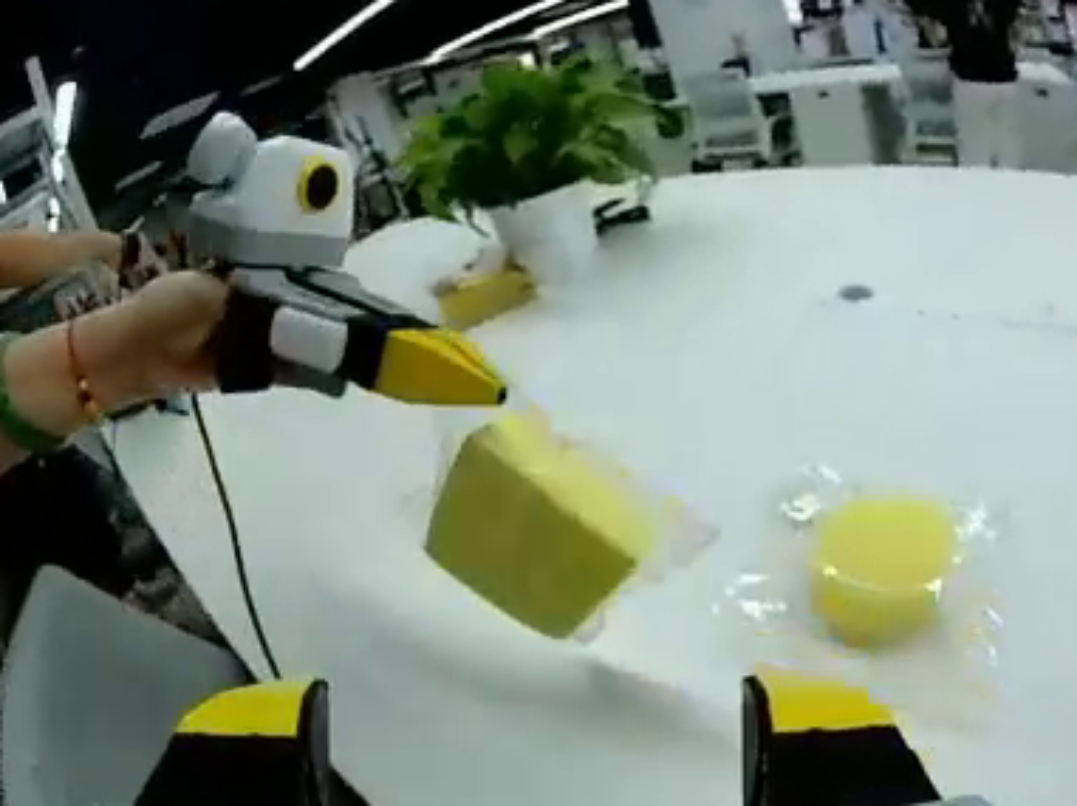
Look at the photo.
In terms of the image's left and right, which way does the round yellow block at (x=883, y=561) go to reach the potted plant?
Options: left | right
left

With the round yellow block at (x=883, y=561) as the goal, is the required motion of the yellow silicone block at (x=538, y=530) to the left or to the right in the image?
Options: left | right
right

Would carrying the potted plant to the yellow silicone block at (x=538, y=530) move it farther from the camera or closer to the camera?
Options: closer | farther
closer

